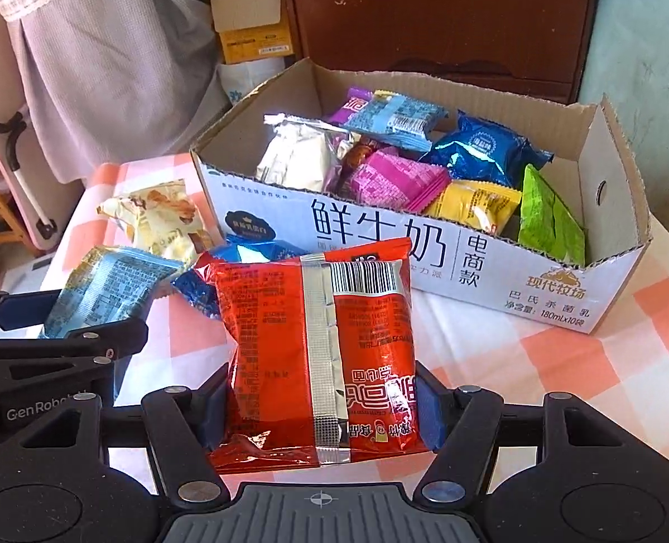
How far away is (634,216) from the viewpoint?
19.4 centimetres

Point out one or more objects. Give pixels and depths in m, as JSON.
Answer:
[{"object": "red foil packet", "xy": [322, 348], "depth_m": 0.120}]

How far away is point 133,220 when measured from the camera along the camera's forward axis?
0.297m

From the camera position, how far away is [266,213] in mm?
267

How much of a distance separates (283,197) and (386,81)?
0.192 m

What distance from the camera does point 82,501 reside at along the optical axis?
47 mm

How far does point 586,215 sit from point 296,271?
10.28 inches

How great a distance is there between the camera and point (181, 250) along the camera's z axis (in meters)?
0.270

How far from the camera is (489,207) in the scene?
246mm

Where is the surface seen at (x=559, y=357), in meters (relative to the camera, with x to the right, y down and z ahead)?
(0.141, 0.053, 0.230)

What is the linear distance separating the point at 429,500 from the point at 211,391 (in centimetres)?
6.9

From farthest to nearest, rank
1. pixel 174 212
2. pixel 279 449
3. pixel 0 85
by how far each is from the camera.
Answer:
pixel 0 85, pixel 174 212, pixel 279 449

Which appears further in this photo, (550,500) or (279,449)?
(279,449)

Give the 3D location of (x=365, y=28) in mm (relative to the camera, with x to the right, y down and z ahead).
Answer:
(44, -332, 499)

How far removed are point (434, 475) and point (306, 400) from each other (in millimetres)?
57

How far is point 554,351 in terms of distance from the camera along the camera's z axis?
0.233 metres

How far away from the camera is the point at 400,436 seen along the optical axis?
0.112 metres

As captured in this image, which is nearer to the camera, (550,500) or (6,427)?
(550,500)
